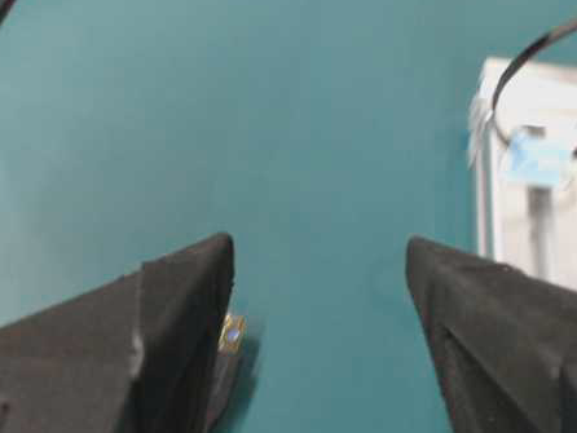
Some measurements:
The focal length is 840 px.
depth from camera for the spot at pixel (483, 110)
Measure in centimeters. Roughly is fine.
30 centimeters
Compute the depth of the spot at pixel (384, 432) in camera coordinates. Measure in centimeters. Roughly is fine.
24 centimeters
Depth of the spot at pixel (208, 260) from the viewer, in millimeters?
131 millimeters
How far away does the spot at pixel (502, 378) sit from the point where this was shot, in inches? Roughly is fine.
4 inches
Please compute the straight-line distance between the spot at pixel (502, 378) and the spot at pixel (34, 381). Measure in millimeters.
57 millimeters
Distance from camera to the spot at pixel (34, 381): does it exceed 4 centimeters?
yes
